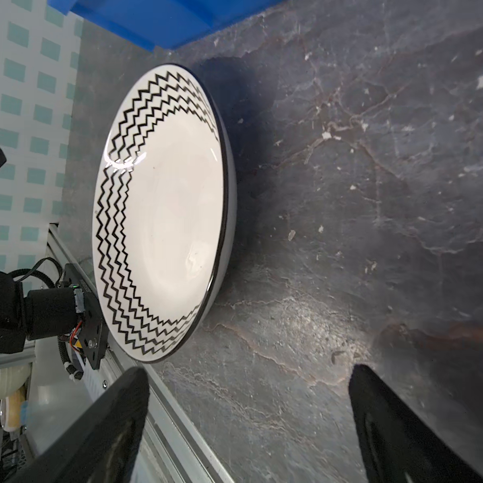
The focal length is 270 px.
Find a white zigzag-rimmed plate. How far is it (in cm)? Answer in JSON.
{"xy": [166, 198], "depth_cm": 24.3}
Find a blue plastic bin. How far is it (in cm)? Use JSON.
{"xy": [166, 24], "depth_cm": 21.8}
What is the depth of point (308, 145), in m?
0.154
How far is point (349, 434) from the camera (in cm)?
13.0
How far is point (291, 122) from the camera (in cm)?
16.3
